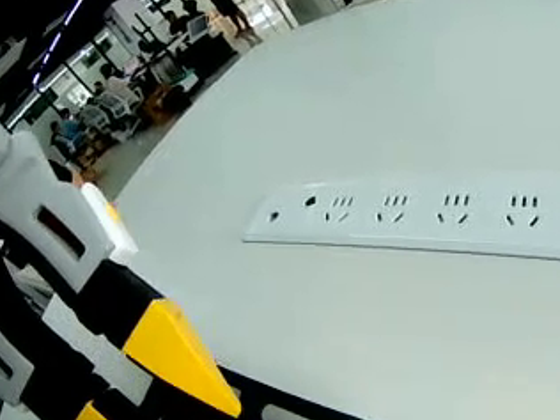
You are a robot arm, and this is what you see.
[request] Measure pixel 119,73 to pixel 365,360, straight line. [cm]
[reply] 519.1 cm
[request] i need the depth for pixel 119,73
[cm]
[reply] 445.4 cm
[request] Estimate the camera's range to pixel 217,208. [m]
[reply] 0.380 m
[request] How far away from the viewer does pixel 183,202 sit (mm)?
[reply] 443 mm
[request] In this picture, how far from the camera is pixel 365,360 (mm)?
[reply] 172 mm
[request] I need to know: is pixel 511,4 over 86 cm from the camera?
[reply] No
